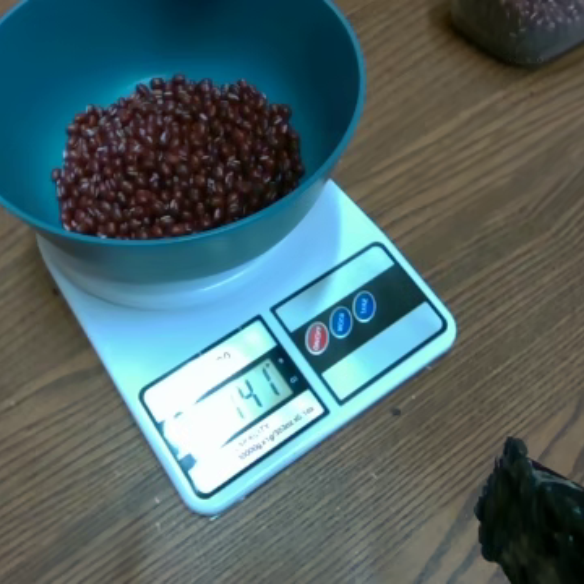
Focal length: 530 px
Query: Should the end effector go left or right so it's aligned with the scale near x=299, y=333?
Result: right
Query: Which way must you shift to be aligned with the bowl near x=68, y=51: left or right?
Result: left
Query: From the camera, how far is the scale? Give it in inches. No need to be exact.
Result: about 10 in
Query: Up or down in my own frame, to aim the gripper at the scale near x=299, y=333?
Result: down
